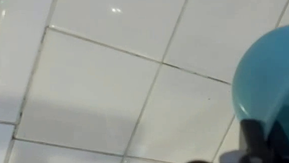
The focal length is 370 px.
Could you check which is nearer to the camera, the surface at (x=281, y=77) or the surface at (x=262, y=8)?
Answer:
surface at (x=281, y=77)
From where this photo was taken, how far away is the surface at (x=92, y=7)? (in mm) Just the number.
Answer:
344
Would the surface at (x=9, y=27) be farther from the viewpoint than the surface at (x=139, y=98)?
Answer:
Nope
